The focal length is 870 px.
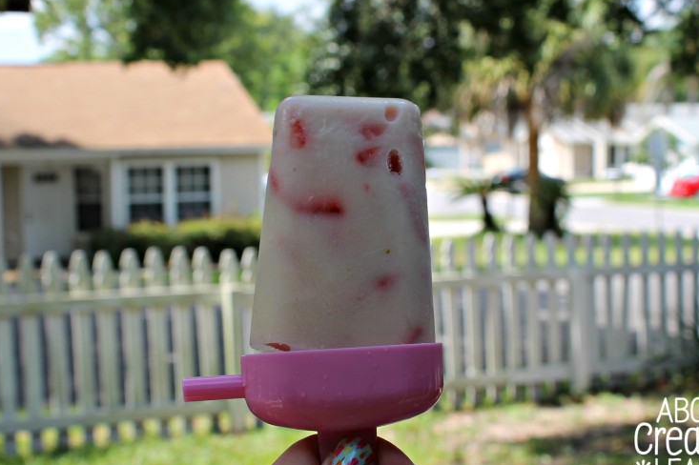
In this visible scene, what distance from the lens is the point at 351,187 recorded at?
1.51 metres

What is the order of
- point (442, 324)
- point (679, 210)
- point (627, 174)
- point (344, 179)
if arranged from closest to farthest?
point (344, 179)
point (442, 324)
point (679, 210)
point (627, 174)

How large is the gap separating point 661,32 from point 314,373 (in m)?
9.47

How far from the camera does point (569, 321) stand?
7461mm

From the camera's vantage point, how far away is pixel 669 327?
31.2 feet

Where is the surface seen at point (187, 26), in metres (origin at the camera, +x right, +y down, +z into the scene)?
(-1.88, -2.39, 10.04)

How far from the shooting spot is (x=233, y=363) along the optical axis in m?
6.76

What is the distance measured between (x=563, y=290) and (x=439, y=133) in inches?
1938

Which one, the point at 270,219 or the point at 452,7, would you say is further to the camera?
the point at 452,7

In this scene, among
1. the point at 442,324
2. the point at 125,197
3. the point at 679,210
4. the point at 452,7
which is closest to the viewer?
the point at 442,324

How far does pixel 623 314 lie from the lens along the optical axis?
299 inches

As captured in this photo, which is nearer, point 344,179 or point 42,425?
point 344,179

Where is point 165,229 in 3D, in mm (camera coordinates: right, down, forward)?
(-3953, -74, 18728)

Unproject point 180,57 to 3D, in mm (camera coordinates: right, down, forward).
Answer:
(-1969, -2043, 10114)

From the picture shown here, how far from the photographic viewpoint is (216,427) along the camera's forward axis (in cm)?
664

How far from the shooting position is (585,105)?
3264 cm

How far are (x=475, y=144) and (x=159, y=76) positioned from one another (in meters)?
42.3

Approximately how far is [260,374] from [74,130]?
19716 mm

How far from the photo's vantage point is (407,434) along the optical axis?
20.3 ft

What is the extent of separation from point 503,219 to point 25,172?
16564 millimetres

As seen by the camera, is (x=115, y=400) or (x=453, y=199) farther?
(x=453, y=199)

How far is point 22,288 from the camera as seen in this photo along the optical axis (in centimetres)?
636

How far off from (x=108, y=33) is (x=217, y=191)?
25.0 metres
